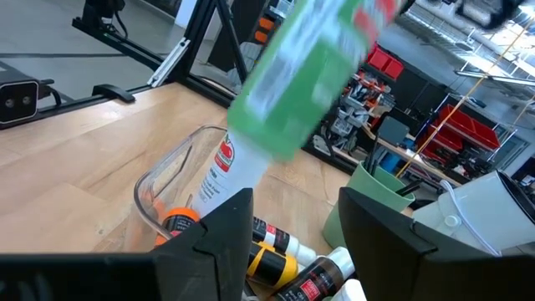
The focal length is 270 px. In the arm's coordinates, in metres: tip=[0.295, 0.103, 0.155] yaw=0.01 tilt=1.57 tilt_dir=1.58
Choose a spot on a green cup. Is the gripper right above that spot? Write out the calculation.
Green cup: at (378, 186)
Where the gripper would land: below the image
Gap right in the image ≈ 0.159 m
Gap up in the image ≈ 0.210 m
Image right, in the arm's axes = (cos(yaw), sin(yaw)) = (cos(0.01), sin(0.01)) = (1.000, 0.010)
Image up, in the arm's axes = (-sin(yaw), cos(yaw)) = (-0.010, 1.000)
Move = gap right · image right + gap up · image up = 0.159 · (1.000, 0.010) + 0.210 · (-0.010, 1.000) = (0.157, 0.212) m
Goal = tip + move = (0.295, 0.103) + (0.157, 0.212) = (0.452, 0.315) m
Distance to move = √(0.157² + 0.212²) = 0.264 m
Lined up (within 0.02 m)? 0.264 ≥ 0.02, so no
